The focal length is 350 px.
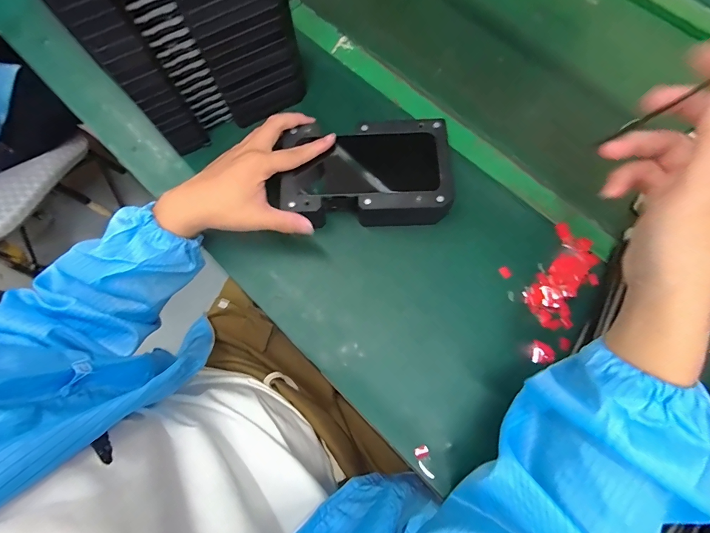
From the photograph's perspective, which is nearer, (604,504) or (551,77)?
(604,504)

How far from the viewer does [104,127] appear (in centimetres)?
47.6

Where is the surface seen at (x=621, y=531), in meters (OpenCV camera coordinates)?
(0.175, 0.174, 0.229)

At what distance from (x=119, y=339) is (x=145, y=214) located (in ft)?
0.448

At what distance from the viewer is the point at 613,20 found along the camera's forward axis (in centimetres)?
53.3

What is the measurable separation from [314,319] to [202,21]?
0.312 meters

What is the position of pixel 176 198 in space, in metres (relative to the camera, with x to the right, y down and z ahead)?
(-0.183, -0.069, 0.359)

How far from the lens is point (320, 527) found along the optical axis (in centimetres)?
27.5

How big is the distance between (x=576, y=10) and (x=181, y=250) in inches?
27.71

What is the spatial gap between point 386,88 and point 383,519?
483 mm

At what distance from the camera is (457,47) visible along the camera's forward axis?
1.636ft

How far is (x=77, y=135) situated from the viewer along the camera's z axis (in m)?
0.872

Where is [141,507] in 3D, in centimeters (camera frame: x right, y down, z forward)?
(-12.3, 13.9, 20.1)

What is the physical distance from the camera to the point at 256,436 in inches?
14.77

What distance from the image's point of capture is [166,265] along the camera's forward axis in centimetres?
35.4

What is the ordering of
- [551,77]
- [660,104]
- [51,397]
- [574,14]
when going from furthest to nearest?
[574,14] > [551,77] > [51,397] > [660,104]

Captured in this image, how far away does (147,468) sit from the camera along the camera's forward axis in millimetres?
233

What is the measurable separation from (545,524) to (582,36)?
68.4cm

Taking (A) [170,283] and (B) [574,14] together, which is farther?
(B) [574,14]

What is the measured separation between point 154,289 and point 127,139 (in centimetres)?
24.3

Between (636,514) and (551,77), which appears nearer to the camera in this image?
(636,514)

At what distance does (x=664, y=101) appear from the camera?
22.0 cm

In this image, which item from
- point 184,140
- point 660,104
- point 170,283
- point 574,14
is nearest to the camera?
point 660,104
